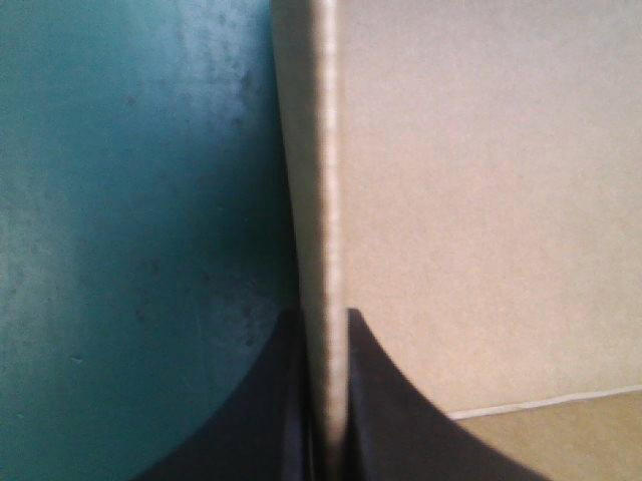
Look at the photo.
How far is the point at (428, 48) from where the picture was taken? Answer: 17.5 cm
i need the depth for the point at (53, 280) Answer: 17.5 cm
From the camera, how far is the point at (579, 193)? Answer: 19.3 cm
